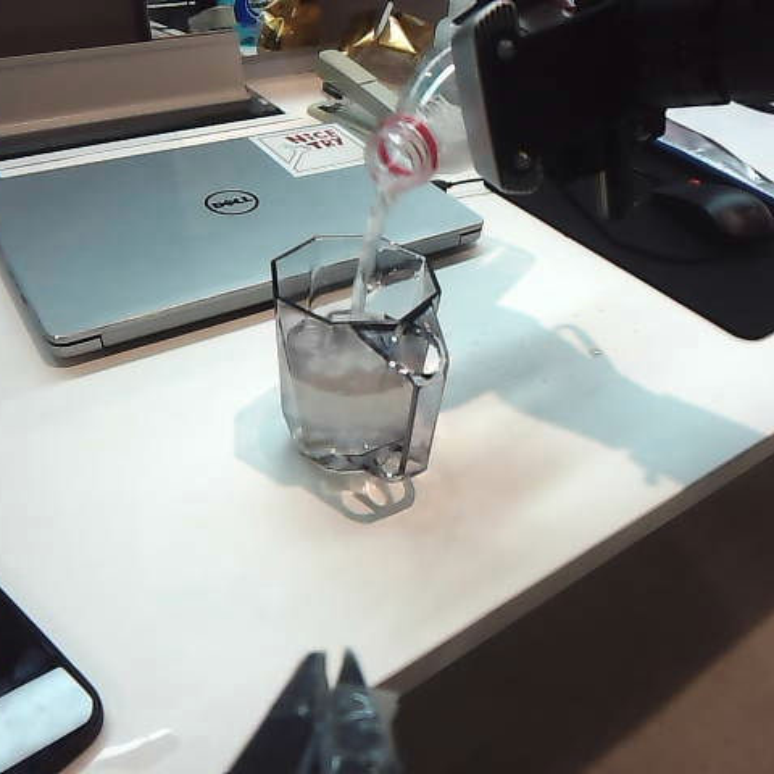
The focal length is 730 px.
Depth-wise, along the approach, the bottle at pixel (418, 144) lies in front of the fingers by 0.274 m.
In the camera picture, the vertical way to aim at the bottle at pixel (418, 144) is up.
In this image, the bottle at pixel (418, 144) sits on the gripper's right.
